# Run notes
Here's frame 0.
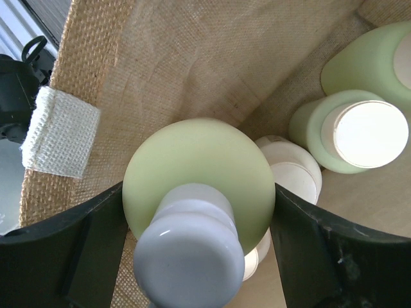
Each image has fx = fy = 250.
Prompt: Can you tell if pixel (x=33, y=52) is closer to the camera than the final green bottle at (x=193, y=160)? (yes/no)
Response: No

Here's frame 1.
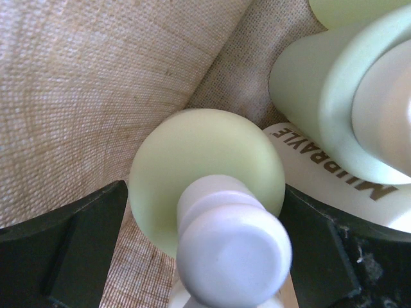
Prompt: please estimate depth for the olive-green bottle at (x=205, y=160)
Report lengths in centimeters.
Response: Approximately 10.3cm.

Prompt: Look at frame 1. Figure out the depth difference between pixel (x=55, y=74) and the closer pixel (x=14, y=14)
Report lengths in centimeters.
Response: 2.3cm behind.

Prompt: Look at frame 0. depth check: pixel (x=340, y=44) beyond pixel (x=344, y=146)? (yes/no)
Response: Yes

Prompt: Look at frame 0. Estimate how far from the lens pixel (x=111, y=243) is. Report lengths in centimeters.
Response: Roughly 11.6cm.

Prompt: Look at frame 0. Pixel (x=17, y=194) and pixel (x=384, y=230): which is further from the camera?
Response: I'd go with pixel (x=17, y=194).

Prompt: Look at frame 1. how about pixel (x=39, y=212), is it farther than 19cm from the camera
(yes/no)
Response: No

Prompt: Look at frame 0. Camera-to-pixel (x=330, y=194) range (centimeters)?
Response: About 33.0cm.

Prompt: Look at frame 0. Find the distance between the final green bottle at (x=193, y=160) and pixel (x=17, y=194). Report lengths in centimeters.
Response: Looks like 45.0cm.

